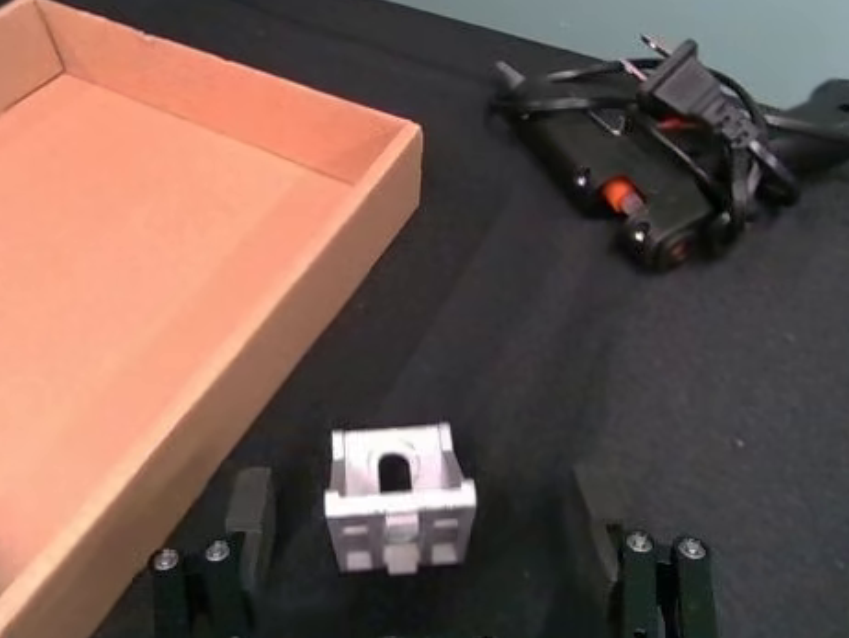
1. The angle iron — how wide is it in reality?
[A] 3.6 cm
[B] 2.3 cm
A
